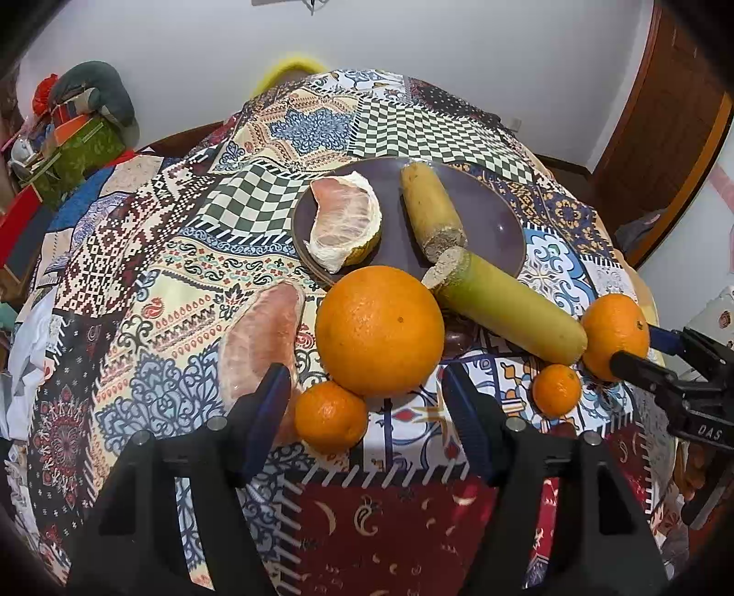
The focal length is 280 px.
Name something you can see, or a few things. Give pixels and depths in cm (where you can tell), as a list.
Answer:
- patchwork quilt (285, 151): 29.6 cm
- wooden door (664, 137)

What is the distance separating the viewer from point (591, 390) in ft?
0.49

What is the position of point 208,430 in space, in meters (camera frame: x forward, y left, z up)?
(0.067, 0.047, -0.040)

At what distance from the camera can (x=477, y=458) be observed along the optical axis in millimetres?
70

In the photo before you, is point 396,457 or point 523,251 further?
point 523,251

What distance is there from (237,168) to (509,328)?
0.32m

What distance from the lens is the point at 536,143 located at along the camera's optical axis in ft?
4.73

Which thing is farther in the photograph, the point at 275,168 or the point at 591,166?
the point at 591,166

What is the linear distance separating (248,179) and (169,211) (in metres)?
0.09

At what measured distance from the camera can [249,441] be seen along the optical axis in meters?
0.07

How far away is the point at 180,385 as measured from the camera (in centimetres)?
13.5

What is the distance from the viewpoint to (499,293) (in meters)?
0.14

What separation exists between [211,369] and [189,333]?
0.03 meters

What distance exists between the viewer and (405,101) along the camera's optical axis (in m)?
0.42

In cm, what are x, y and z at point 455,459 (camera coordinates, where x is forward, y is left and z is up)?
(12.6, -4.6, -8.6)

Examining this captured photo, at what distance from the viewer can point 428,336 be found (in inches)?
4.82

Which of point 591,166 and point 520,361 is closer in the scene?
point 520,361
